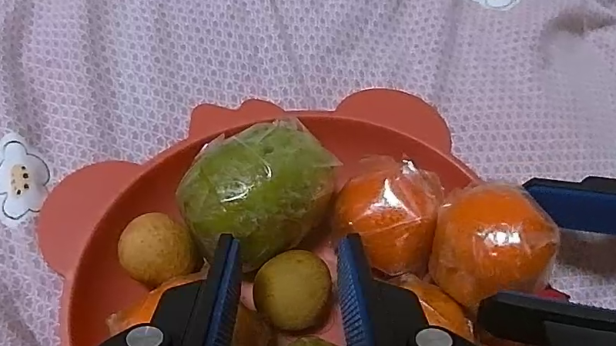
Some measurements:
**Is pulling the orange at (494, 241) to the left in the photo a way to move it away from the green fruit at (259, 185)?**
No.

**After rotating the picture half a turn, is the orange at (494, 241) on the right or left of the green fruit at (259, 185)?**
Left.

